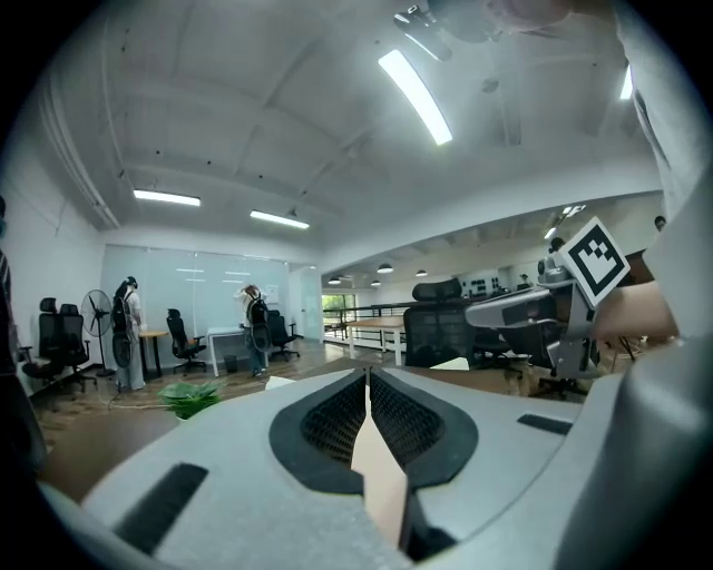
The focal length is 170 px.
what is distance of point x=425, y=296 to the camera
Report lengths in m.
1.18 meters
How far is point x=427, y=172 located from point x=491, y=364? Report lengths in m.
3.48 meters
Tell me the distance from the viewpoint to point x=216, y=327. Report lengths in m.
2.74 meters
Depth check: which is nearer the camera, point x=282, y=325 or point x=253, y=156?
point x=253, y=156
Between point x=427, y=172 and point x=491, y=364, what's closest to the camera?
point x=491, y=364
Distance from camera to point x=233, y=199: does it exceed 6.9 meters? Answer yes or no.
no
